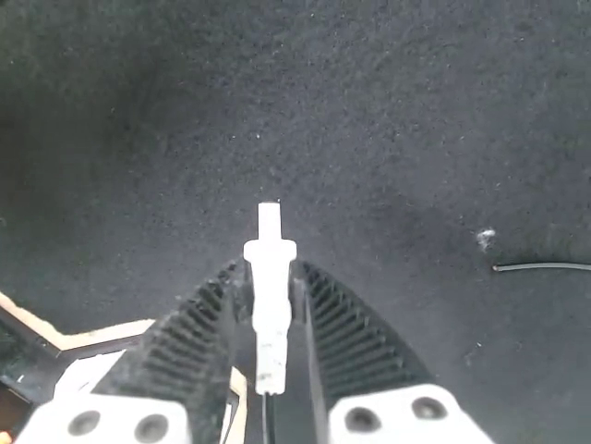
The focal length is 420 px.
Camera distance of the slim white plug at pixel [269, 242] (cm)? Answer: 12.8 centimeters
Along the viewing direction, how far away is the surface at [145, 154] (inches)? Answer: 7.9 inches
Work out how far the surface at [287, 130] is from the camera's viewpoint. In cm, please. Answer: 20.0 centimeters
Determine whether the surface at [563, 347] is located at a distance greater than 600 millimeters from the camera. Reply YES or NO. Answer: NO
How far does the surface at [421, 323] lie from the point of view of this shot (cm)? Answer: 23.8 centimeters
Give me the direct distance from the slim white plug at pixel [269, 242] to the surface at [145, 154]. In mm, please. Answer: 104 millimeters
